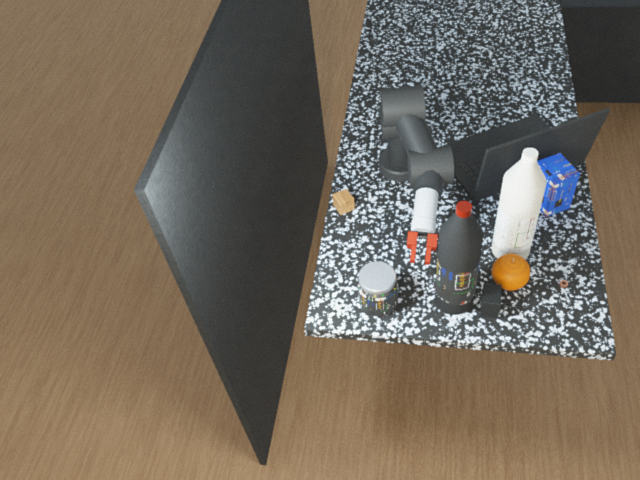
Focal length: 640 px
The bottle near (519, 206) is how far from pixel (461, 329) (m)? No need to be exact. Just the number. 0.3
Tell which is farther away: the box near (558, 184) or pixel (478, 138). pixel (478, 138)
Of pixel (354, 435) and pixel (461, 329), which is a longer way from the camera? pixel (354, 435)
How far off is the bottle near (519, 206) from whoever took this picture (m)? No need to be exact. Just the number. 1.4
